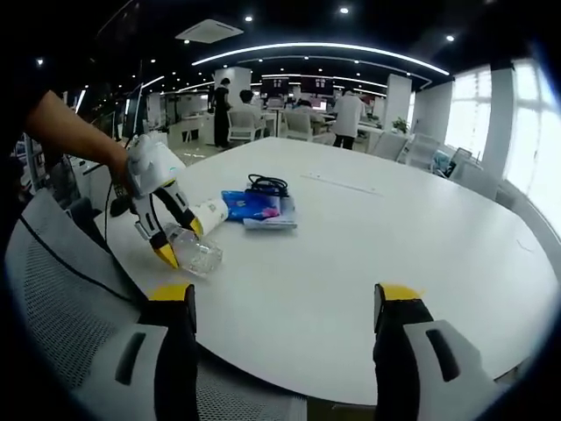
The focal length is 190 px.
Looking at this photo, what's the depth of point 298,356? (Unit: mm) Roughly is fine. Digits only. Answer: 165
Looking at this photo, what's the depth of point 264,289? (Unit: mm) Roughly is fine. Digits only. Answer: 252
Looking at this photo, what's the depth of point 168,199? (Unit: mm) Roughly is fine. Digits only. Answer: 265
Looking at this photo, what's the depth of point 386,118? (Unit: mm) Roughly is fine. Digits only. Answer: 4463
